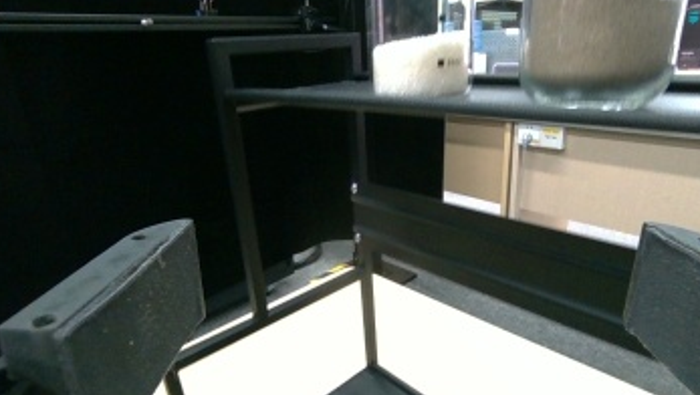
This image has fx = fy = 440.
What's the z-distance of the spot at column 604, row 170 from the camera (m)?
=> The estimated depth of the spot at column 604, row 170 from the camera is 1.417 metres.
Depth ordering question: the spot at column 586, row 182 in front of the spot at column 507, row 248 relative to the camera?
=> No.
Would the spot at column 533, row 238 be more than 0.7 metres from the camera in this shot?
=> No.
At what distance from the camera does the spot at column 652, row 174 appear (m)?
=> In this image, the depth of the spot at column 652, row 174 is roughly 1.322 metres.
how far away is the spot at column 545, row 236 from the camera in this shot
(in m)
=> The camera is separated from the spot at column 545, row 236 by 0.314 metres.
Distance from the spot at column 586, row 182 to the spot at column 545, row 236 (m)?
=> The spot at column 545, row 236 and the spot at column 586, row 182 sit about 1.336 metres from each other.
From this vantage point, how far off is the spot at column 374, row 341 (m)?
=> Looking through the camera, the spot at column 374, row 341 is about 0.496 metres away.
